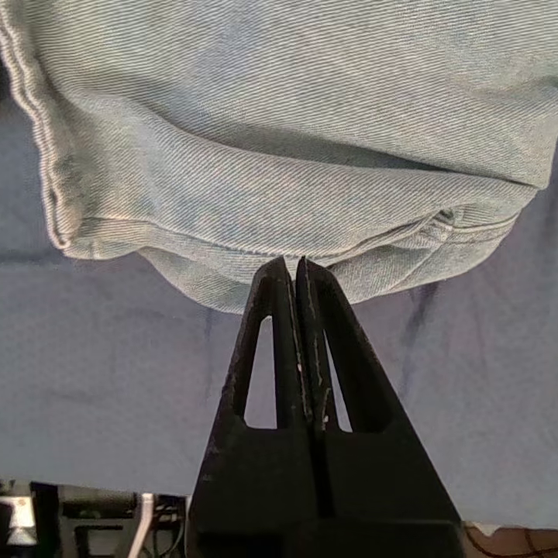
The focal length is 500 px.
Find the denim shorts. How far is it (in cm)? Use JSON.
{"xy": [293, 115], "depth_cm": 19.5}
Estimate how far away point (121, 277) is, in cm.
29.5
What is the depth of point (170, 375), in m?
0.322
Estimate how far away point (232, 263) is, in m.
0.207
